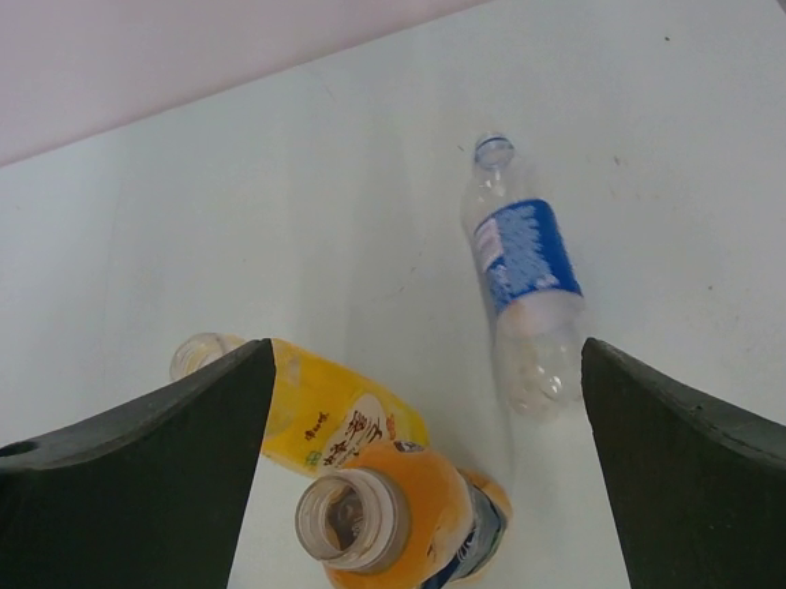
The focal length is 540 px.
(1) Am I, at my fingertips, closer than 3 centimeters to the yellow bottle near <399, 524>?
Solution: No
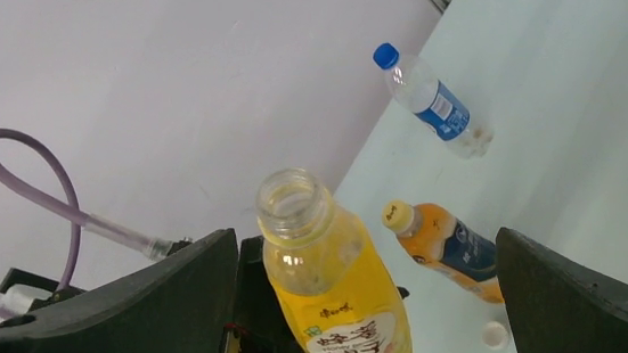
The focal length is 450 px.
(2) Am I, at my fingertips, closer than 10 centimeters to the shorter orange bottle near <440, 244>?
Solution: No
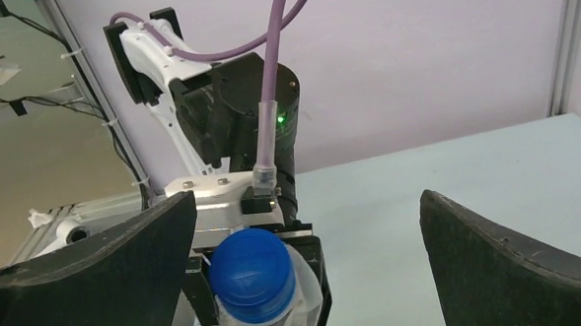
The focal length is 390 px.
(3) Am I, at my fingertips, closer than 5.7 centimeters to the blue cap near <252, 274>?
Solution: Yes
